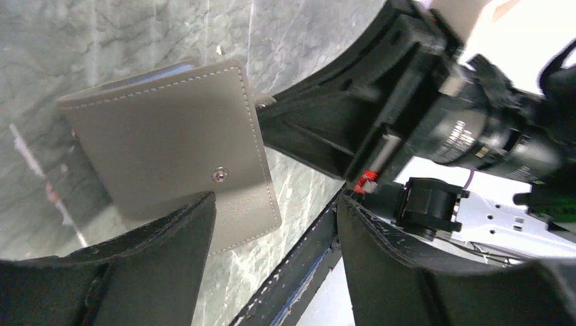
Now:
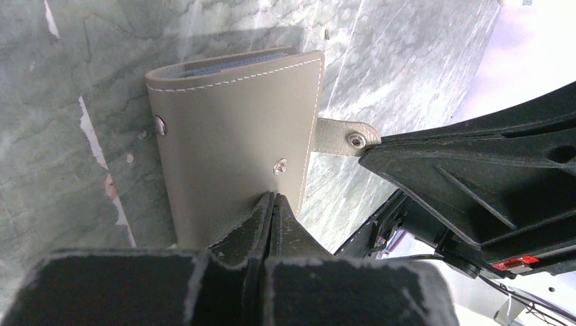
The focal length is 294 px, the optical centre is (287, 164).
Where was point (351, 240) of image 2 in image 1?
[312, 228]
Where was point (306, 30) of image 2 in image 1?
[202, 50]
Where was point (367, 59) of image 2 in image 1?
[273, 64]
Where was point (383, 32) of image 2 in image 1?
[281, 41]
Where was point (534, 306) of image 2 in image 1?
[509, 262]
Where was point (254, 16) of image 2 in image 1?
[149, 46]
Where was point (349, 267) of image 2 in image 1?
on the gripper
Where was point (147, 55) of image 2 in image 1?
[62, 87]
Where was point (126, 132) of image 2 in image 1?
[56, 147]
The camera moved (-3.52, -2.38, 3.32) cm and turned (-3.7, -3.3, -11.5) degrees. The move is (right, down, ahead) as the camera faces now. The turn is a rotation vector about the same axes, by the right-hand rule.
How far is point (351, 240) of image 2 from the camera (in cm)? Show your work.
Match in image 1: (312, 228)
Lens distortion: small
Without the rotation = (312, 228) rotated by (3.7, 3.3, 11.5) degrees = (317, 214)
Disparity in x = 317 − 351 = -34 px
Pixels from centre = 317 − 287 = 30 px
Depth = (focal length × move right − pixels from centre × move ahead) ÷ disparity = (294 × (-3.52) − 30 × 3.32) ÷ (-34) = (-1034.88 − 99.6) ÷ (-34) = -1134.48 ÷ (-34) = 33.4 cm
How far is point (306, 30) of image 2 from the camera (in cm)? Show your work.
Match in image 1: (202, 50)
Lens distortion: small
Without the rotation = (202, 50) rotated by (3.7, 3.3, 11.5) degrees = (244, 16)
Disparity in x = 244 − 306 = -62 px
Pixels from centre = 244 − 287 = -43 px
Depth = (focal length × move right − pixels from centre × move ahead) ÷ disparity = (294 × (-3.52) − (-43) × 3.32) ÷ (-62) = (-1034.88 − (-142.76)) ÷ (-62) = -892.12 ÷ (-62) = 14.4 cm
